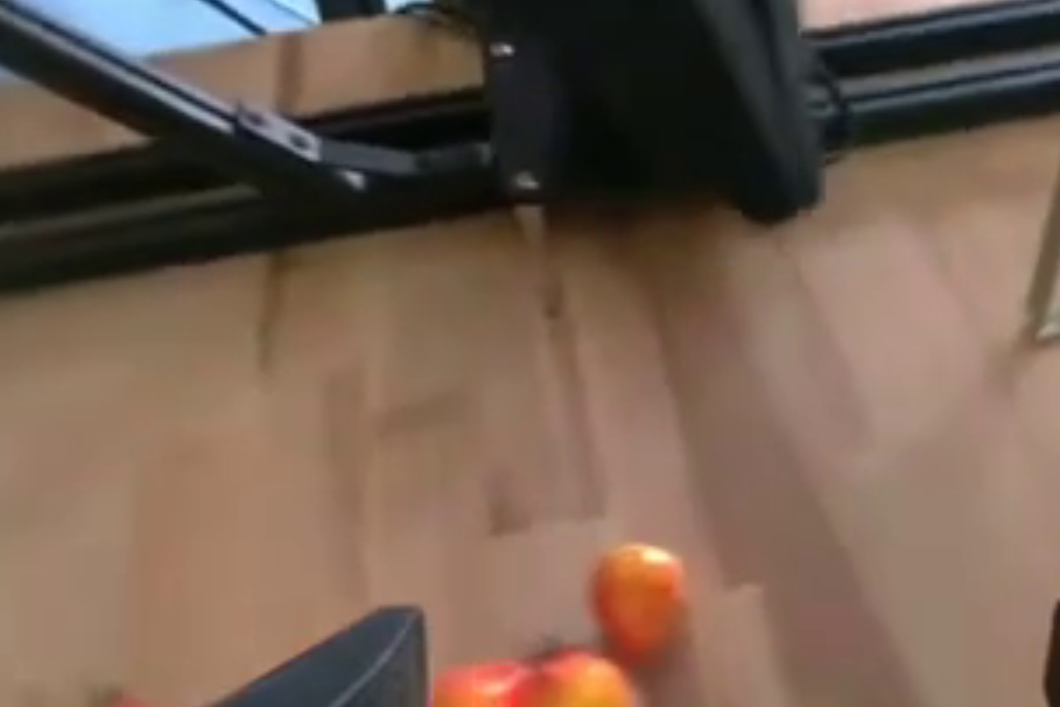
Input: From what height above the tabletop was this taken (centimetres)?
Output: 33.0 cm.
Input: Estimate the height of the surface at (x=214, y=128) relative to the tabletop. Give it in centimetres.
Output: 6.1 cm.
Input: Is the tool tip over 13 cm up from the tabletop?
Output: Yep.
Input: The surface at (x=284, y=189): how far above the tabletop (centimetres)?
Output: 2.7 cm.
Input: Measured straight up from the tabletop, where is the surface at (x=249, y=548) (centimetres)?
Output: 0.0 cm.
